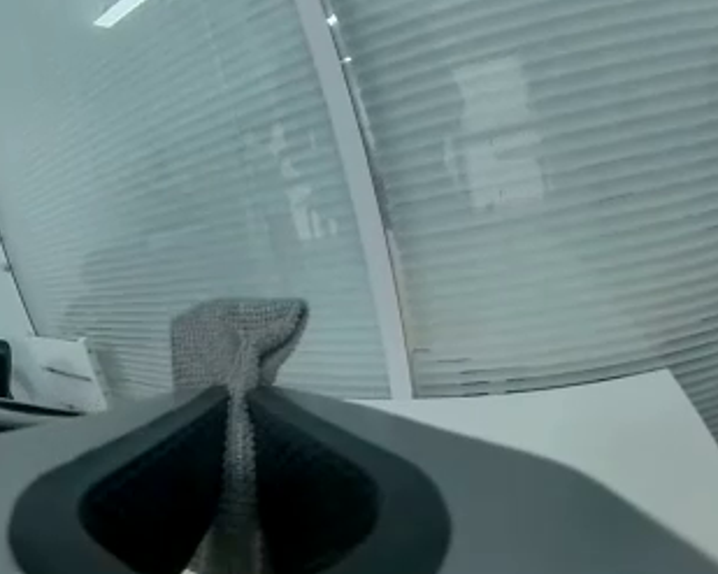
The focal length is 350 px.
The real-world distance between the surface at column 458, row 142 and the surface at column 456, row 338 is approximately 26.5 centimeters.
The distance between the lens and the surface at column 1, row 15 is 37.0 centimeters.
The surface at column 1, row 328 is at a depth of 82.6 centimeters.
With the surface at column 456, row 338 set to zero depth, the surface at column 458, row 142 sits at -11.3 centimeters.
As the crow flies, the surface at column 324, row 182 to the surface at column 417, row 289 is 19.4 centimeters.
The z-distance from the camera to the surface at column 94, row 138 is 48.2 centimeters.
